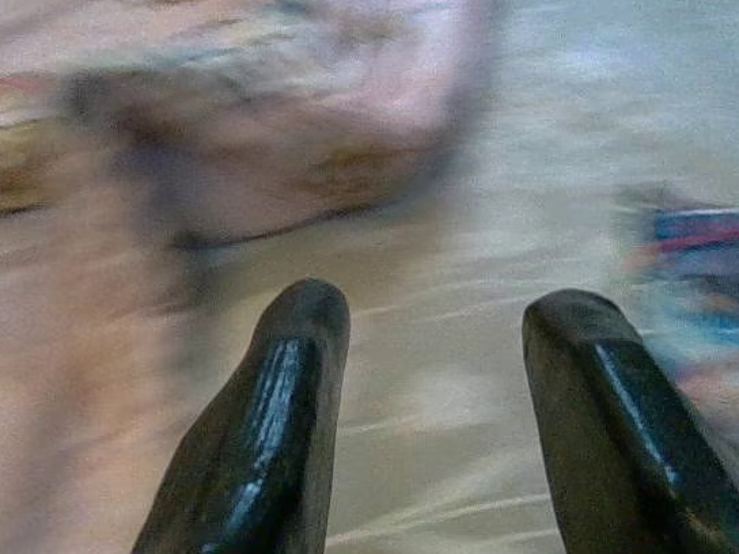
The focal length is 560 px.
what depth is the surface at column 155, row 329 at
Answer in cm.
approximately 30.1 centimeters
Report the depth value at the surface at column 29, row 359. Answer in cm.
approximately 29.1 centimeters
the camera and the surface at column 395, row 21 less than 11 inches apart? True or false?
false
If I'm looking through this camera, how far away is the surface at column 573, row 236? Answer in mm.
approximately 375 millimeters
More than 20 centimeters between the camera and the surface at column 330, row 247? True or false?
true
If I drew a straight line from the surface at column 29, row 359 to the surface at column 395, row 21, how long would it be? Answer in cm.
approximately 46.7 centimeters
